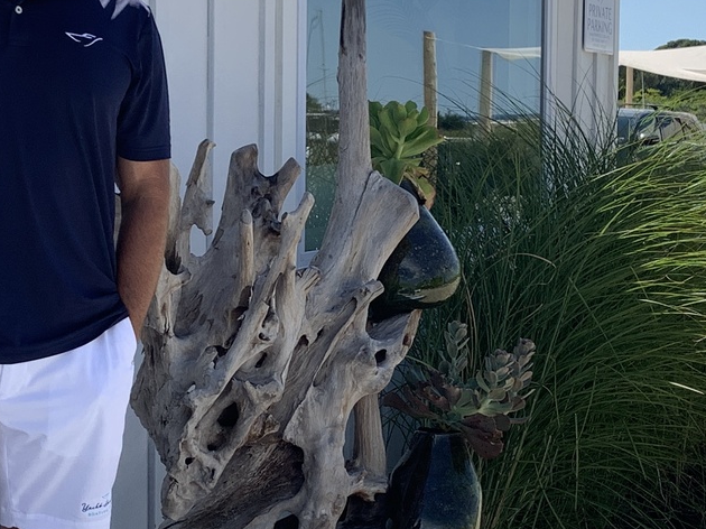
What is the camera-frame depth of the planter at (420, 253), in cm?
328.7
